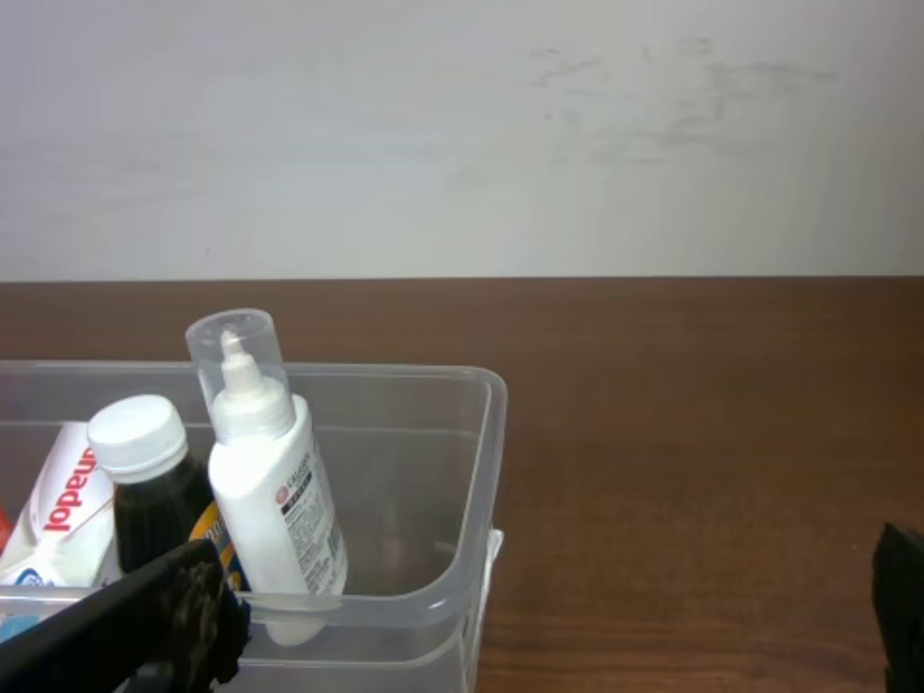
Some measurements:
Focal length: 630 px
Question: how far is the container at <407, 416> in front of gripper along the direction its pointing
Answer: Estimated 0.182 metres.

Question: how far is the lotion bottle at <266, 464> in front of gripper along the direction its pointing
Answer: Estimated 0.121 metres.

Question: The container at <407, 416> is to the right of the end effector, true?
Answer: no

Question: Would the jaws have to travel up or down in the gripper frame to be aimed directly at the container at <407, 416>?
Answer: It's down.

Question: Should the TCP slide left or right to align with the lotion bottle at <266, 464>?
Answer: It's left for the lotion bottle at <266, 464>.

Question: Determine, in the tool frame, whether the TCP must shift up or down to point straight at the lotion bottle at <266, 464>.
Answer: It's down.

